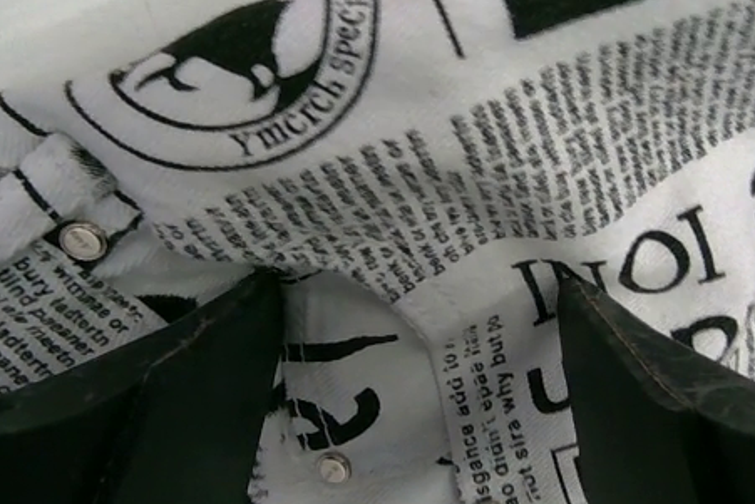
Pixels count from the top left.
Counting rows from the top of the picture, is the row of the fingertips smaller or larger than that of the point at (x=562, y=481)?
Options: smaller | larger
smaller
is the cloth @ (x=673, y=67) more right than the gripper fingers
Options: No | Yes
Yes
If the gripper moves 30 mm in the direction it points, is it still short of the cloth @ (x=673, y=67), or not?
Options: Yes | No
No
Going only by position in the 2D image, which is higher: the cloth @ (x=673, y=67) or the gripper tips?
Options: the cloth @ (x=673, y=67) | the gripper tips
the cloth @ (x=673, y=67)
